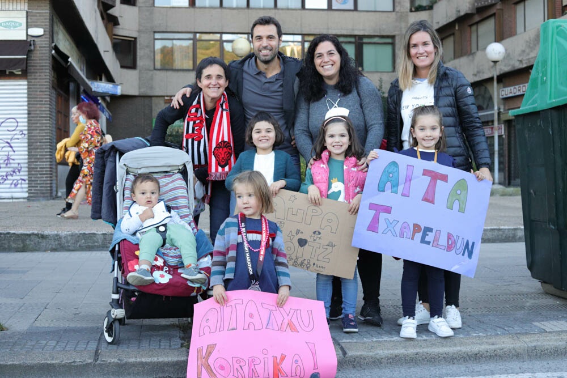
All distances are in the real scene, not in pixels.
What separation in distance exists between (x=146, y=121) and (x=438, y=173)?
32336 millimetres

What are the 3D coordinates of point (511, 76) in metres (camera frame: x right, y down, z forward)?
(10.34, -5.13, 28.31)

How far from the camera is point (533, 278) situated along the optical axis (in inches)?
244

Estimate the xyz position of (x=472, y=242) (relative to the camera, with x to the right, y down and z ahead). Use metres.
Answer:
(1.35, 0.39, 4.46)

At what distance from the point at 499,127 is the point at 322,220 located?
24.5 metres

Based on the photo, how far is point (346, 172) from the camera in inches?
179

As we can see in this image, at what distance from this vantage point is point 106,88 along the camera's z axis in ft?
80.2

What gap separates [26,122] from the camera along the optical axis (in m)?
16.1

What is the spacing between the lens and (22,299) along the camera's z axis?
5.61 m

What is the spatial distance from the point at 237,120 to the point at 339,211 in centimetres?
119

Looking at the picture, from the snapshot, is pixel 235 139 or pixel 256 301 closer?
pixel 256 301

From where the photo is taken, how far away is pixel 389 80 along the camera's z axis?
36344 mm

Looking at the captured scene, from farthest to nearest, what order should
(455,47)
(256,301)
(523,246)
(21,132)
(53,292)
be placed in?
(455,47) > (21,132) > (523,246) > (53,292) > (256,301)

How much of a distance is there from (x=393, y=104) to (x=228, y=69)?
135cm

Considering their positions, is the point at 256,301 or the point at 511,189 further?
the point at 511,189

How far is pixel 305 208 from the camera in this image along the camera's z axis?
450cm

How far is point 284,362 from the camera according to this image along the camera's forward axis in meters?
3.61

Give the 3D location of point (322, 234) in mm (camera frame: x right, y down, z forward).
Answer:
(281, 333, 4516)

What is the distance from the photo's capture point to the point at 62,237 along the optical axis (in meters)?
8.94

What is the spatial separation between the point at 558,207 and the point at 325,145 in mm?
2095

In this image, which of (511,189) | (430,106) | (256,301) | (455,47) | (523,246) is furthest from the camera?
(455,47)

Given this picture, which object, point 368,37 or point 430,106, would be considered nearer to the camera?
point 430,106

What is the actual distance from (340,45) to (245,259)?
189 centimetres
